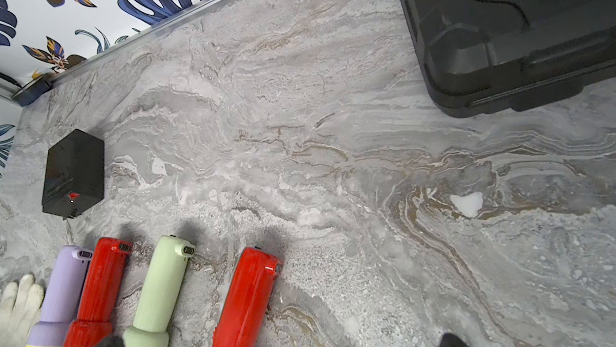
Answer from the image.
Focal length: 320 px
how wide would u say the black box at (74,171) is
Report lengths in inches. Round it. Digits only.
3
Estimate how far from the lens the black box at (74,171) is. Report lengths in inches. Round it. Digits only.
17
